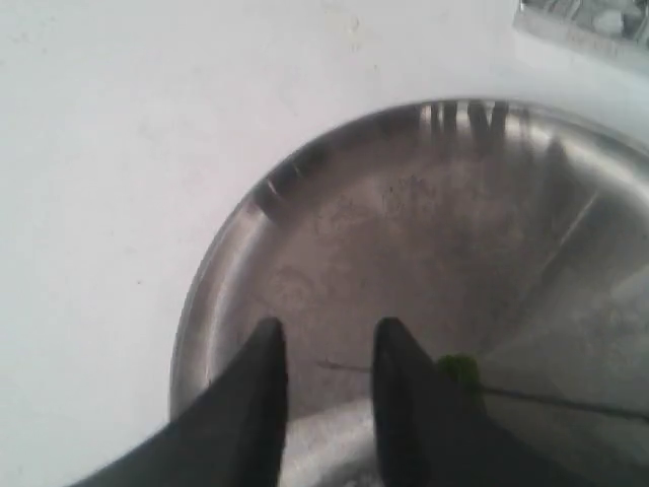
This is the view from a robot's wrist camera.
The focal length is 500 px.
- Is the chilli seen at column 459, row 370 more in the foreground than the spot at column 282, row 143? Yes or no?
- Yes.
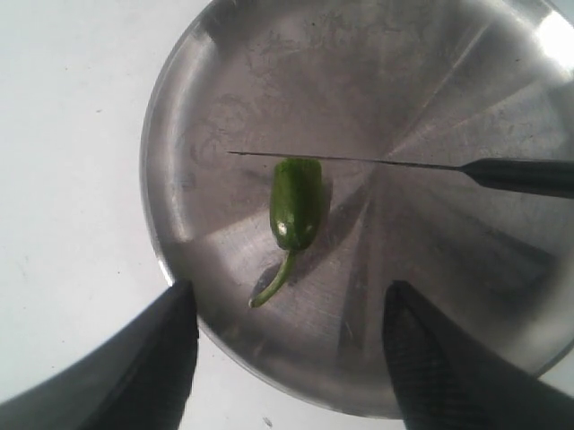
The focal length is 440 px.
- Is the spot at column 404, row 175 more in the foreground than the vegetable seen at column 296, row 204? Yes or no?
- No.
